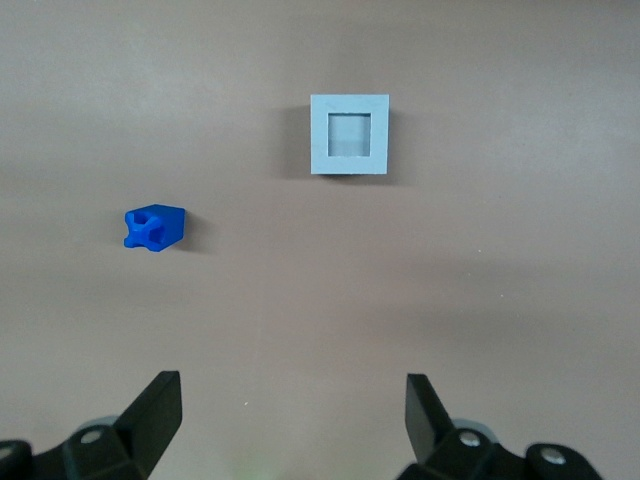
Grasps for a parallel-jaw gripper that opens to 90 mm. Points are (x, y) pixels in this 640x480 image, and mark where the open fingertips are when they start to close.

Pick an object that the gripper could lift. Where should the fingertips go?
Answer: [[121, 207], [178, 248]]

